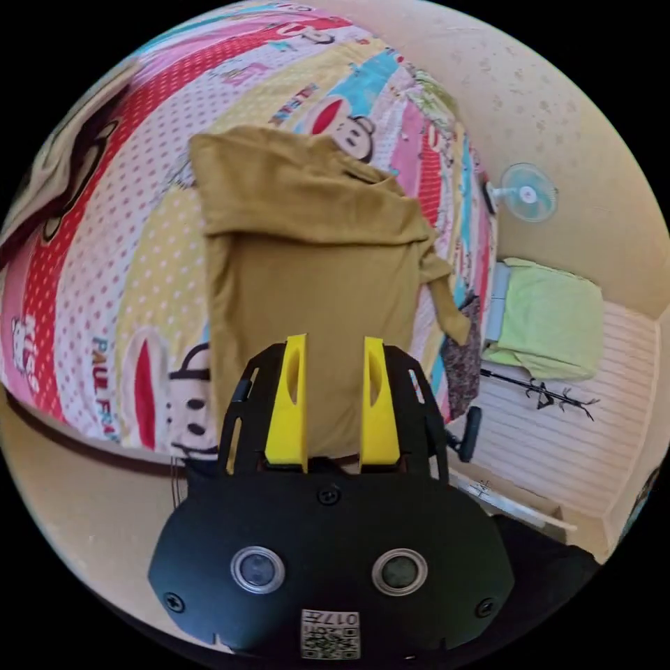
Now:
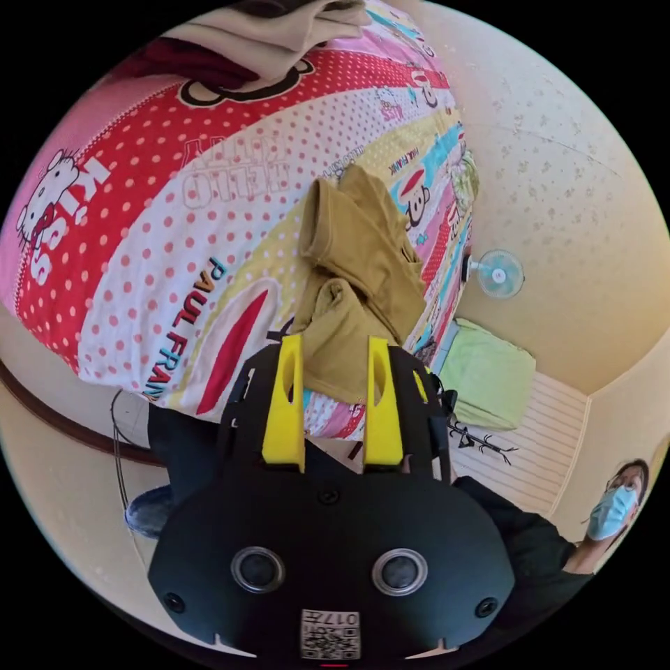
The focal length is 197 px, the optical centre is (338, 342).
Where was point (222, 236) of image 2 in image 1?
[92, 319]
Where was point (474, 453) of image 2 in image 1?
[555, 412]
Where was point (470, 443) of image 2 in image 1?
[550, 401]
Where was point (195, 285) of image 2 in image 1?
[93, 362]
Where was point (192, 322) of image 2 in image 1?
[106, 387]
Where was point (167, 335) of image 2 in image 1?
[96, 401]
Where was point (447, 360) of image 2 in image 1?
[507, 310]
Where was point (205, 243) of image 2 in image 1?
[86, 331]
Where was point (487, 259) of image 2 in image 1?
[508, 180]
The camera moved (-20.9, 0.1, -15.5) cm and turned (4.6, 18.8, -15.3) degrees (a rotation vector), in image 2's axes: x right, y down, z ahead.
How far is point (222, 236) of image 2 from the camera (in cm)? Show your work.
Match in image 1: (92, 319)
Lens distortion: too large to triangulate
Depth ≈ 18.1 cm
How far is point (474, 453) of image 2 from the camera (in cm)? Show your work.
Match in image 1: (555, 412)
Lens distortion: too large to triangulate
Depth ≈ 190.7 cm
